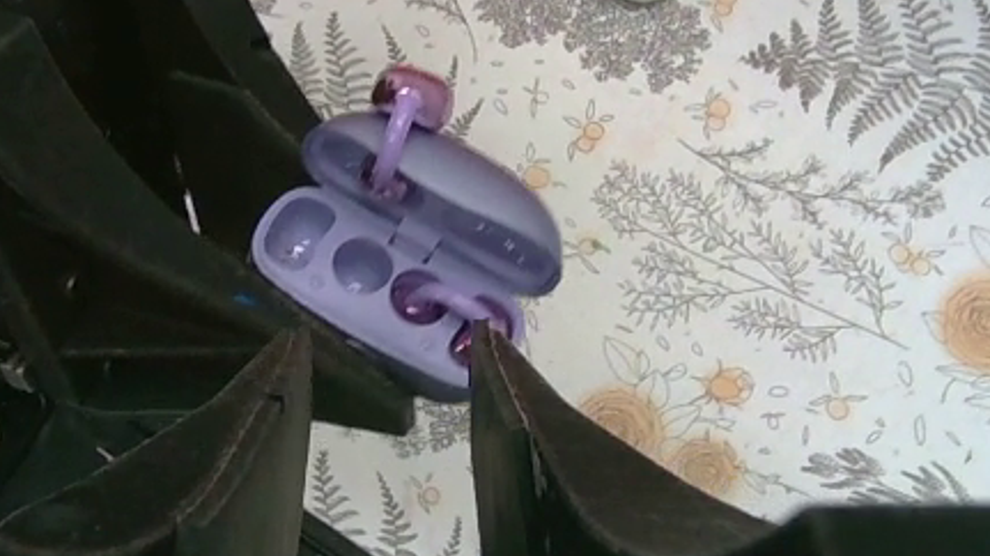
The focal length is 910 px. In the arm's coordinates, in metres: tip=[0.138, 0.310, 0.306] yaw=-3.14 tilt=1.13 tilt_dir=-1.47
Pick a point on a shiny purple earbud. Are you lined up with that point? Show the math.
Shiny purple earbud: pixel (410, 95)
Where the gripper would land if lowered vertically: (434, 377)
Error right in the image ≈ -0.001 m
Error up in the image ≈ 0.056 m
Image right, in the arm's axes = (cos(yaw), sin(yaw)) = (cos(-3.14), sin(-3.14)) = (-1.000, -0.002)
Image up, in the arm's axes = (-sin(yaw), cos(yaw)) = (0.002, -1.000)
Move = error right * image right + error up * image up = -0.001 * (-1.000, -0.002) + 0.056 * (0.002, -1.000) = (0.001, -0.056) m
Target = tip + move = (0.138, 0.310) + (0.001, -0.056) = (0.139, 0.254) m
Distance to move = sqrt(0.001^2 + (-0.056)^2) = 0.056 m
Lined up (within 0.02 m)? 0.056 >= 0.02, so no
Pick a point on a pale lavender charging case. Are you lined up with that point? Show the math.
Pale lavender charging case: pixel (467, 226)
Where the gripper would land if lowered vertically: (434, 377)
Error right in the image ≈ 0.008 m
Error up in the image ≈ 0.032 m
Image right, in the arm's axes = (cos(yaw), sin(yaw)) = (cos(-3.14), sin(-3.14)) = (-1.000, -0.002)
Image up, in the arm's axes = (-sin(yaw), cos(yaw)) = (0.002, -1.000)
Move = error right * image right + error up * image up = 0.008 * (-1.000, -0.002) + 0.032 * (0.002, -1.000) = (-0.008, -0.032) m
Target = tip + move = (0.138, 0.310) + (-0.008, -0.032) = (0.130, 0.278) m
Distance to move = sqrt((-0.008)^2 + (-0.032)^2) = 0.033 m
Lined up (within 0.02 m)? 0.033 >= 0.02, so no
